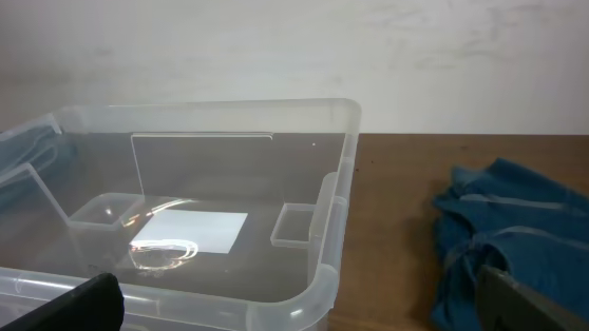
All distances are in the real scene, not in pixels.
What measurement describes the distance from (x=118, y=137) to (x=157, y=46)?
0.864 ft

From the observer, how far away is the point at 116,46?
2.133 ft

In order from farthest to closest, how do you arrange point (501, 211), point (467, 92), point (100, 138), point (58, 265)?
point (467, 92) > point (100, 138) > point (58, 265) > point (501, 211)

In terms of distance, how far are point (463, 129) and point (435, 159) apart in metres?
0.114

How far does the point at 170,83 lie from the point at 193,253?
1.357 ft

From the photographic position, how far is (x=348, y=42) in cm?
55.6

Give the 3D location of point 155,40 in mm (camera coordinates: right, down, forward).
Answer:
(-258, -233, 627)

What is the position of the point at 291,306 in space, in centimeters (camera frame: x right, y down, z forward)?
(-0.1, 5.8, 14.2)

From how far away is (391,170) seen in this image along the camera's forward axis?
0.497 meters

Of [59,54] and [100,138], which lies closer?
[100,138]

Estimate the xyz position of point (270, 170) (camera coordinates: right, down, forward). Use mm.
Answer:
(-29, 6, 417)

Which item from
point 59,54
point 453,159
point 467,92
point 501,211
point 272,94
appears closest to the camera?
point 501,211

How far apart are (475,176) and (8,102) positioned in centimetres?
97.4

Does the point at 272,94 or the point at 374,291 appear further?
the point at 272,94

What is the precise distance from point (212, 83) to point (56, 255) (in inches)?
15.20

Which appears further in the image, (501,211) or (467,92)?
(467,92)

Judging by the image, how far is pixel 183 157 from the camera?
1.436 ft

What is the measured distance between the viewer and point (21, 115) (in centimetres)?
79.0

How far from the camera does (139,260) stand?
0.365m

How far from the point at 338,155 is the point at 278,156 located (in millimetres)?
71

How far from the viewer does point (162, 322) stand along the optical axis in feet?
0.533

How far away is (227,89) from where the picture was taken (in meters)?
0.643

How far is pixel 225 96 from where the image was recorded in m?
0.651
